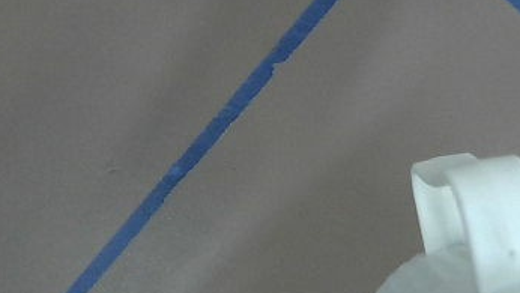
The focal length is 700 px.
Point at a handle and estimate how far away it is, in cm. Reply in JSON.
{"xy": [484, 206], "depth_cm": 15.8}
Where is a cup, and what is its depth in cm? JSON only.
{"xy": [487, 268], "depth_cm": 15.5}
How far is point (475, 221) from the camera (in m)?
0.16
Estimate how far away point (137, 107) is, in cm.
35.5
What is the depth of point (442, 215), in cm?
18.1
